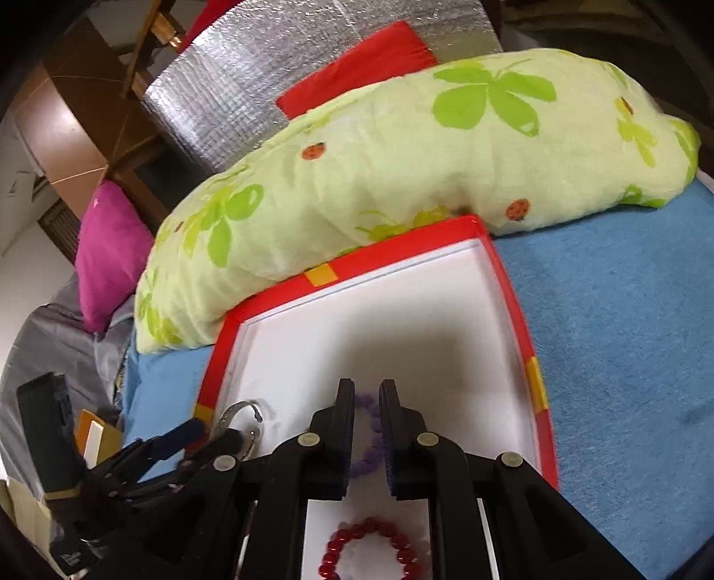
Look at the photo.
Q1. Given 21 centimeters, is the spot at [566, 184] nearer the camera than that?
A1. yes

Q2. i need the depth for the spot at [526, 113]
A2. 11.6 centimeters

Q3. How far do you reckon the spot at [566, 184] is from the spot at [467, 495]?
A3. 18.7 centimeters

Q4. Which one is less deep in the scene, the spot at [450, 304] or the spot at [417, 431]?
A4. the spot at [417, 431]

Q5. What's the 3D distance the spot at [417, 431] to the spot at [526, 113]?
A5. 19.2 centimeters

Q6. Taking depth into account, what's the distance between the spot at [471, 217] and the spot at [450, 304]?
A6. 6.4 centimeters

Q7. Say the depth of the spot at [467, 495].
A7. 5.2 centimeters

